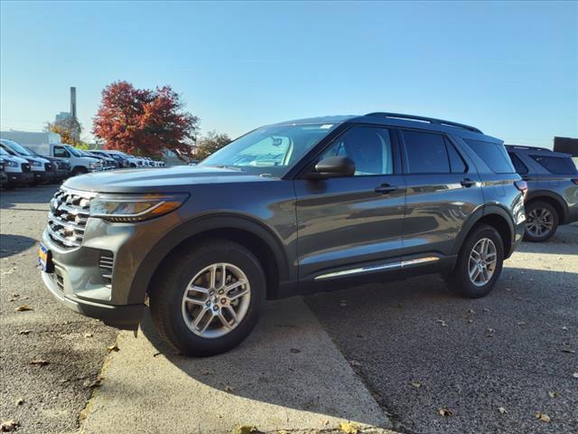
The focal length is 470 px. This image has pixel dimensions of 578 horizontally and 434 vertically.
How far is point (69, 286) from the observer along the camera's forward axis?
3102mm

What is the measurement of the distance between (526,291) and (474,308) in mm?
1169

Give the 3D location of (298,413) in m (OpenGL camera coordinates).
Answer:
(0.06, -1.15, -2.72)

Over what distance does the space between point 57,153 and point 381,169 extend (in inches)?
922

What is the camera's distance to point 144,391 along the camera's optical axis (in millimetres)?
2924

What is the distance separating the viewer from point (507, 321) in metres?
4.46

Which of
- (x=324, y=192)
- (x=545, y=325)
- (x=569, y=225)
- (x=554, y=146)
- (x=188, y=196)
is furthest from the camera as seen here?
(x=554, y=146)

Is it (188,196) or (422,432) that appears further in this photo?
(188,196)

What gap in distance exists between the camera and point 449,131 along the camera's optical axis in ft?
16.7

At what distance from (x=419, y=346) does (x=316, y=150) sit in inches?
70.4

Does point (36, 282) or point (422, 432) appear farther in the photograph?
point (36, 282)

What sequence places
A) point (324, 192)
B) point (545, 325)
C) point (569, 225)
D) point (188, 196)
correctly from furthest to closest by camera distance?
point (569, 225)
point (545, 325)
point (324, 192)
point (188, 196)

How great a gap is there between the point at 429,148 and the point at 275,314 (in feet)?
7.47

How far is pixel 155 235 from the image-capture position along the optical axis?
298 cm

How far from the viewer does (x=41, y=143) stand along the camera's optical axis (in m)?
28.5

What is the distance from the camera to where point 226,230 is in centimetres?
336

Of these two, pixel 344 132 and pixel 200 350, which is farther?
pixel 344 132

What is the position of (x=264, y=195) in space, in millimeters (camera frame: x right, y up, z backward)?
(-183, 157, -3438)

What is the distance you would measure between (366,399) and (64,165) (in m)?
20.8

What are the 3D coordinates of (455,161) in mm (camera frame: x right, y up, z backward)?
(1786, 595, -4992)

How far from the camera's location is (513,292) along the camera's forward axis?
5.52 meters

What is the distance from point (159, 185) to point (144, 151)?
39.3 meters

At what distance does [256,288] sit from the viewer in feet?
11.3
